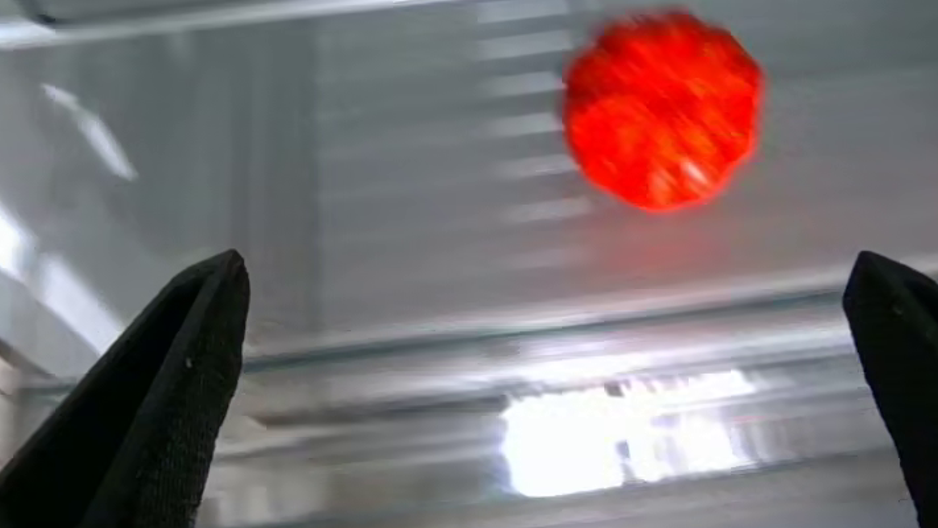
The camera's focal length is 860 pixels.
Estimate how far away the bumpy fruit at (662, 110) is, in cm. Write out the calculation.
Actual size ≈ 8.3 cm
Opposite edges: (662, 12), (662, 211)
Size in pixels = 211 - 12 = 199 px
Distance from the camera = focal length × actual size / size in pixels = 860 × 8.3 / 199 = 35.9 cm
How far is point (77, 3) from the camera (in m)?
0.218
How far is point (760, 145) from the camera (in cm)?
39.5
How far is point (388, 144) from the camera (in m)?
0.389
